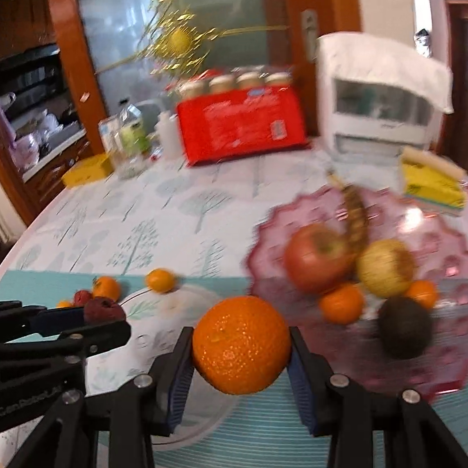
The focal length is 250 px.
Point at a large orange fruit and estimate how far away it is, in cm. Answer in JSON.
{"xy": [240, 344], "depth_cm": 9.3}
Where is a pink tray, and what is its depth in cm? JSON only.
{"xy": [383, 372], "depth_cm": 17.2}
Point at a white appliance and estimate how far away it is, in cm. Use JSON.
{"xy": [378, 91], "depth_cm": 35.7}
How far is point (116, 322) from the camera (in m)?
0.140
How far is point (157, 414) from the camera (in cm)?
6.5
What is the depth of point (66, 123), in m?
1.365
